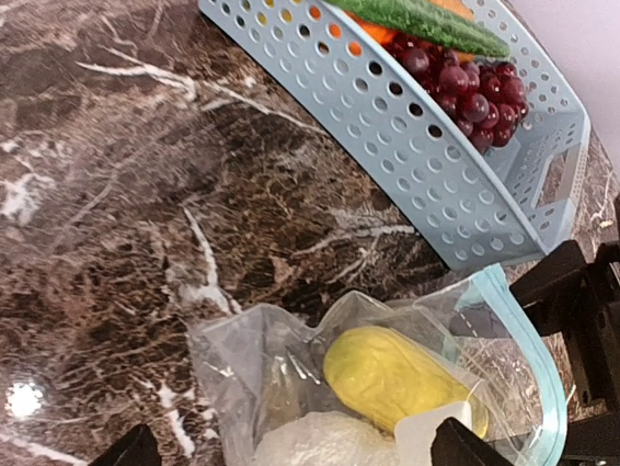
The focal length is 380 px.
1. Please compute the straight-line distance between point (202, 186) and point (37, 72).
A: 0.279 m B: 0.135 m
B: 0.135 m
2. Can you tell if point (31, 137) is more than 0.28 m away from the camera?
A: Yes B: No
B: No
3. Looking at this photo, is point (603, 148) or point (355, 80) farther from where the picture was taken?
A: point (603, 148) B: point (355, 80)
A: point (603, 148)
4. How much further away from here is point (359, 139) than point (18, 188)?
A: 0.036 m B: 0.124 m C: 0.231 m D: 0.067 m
D: 0.067 m
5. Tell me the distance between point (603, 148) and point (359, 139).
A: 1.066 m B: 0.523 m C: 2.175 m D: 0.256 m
B: 0.523 m
